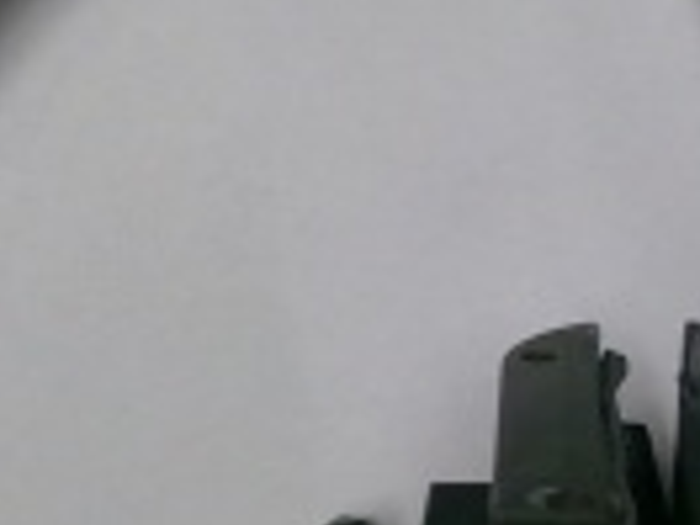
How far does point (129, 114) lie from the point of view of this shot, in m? about 0.140 m
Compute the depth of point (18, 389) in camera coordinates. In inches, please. about 4.9 in
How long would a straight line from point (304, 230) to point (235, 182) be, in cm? about 1.0 cm
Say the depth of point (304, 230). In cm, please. about 12.9 cm
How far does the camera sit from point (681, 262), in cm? about 12.1 cm
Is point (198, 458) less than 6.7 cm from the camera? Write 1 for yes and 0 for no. 0
